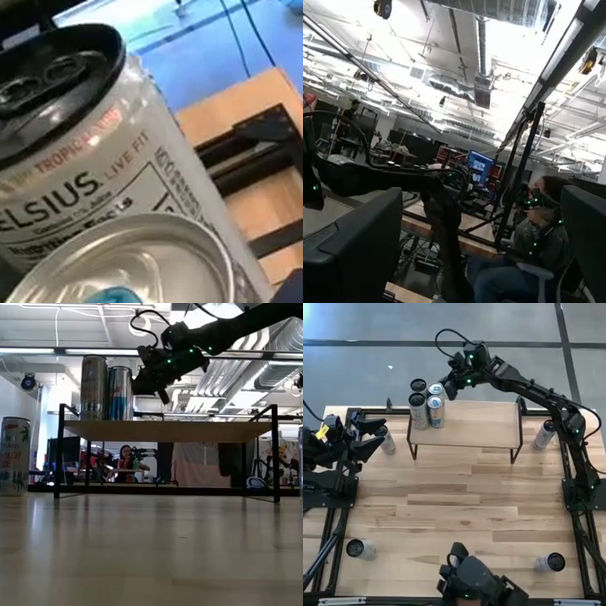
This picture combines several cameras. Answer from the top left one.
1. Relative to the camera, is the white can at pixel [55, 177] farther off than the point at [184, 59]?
No.
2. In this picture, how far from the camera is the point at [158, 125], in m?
~0.120 metres.
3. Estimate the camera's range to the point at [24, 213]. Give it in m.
~0.113 metres.
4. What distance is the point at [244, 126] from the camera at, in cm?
~55.6 centimetres.
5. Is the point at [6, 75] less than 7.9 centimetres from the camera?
No.
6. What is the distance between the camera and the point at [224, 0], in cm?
~283.5 centimetres.
